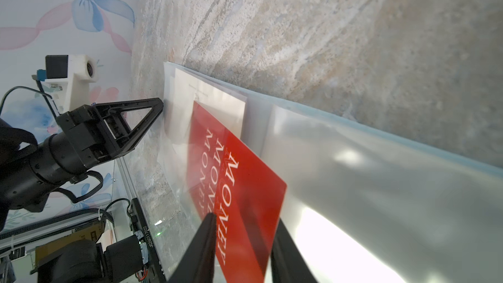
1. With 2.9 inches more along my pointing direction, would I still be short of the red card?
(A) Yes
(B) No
(B) No
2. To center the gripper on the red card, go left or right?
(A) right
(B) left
(B) left
